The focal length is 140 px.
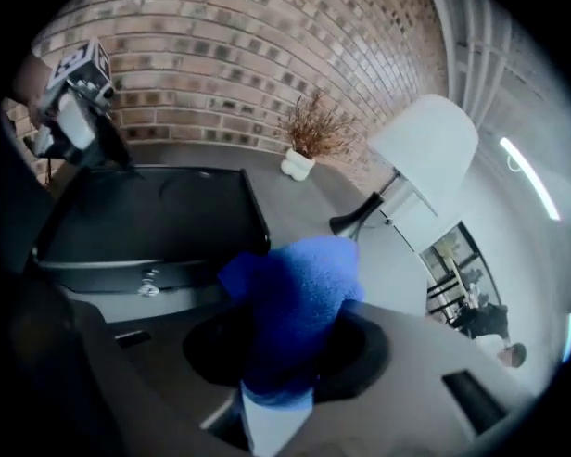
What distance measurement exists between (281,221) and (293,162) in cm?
22.1

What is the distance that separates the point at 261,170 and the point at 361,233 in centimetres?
36.6

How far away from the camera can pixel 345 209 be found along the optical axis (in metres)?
0.47

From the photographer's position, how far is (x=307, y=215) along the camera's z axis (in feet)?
1.14

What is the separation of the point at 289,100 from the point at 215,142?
35.9cm

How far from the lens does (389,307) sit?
0.26m

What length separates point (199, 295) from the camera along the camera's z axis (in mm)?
150

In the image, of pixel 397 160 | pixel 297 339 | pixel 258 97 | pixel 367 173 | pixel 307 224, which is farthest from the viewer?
pixel 367 173

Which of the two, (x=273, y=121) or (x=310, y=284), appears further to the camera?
(x=273, y=121)

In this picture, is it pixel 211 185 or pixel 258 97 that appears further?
pixel 258 97

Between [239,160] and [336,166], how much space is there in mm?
835

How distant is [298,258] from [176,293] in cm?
16.2

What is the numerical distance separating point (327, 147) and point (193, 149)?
38.3 centimetres

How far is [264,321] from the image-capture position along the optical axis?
8.0 centimetres

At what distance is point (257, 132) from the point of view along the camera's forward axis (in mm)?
529

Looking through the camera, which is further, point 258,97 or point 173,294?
point 258,97

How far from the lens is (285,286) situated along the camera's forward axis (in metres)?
0.08

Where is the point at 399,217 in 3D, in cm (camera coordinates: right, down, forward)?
(241.2, -22.3, 249.9)

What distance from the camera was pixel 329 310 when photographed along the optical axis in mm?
71

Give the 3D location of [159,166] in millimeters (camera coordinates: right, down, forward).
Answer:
(-168, -83, 139)

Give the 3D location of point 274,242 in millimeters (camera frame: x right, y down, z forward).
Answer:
(-19, 25, 251)

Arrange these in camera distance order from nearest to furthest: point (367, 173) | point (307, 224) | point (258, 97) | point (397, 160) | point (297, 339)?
point (297, 339) → point (397, 160) → point (307, 224) → point (258, 97) → point (367, 173)

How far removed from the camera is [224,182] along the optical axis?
182 millimetres
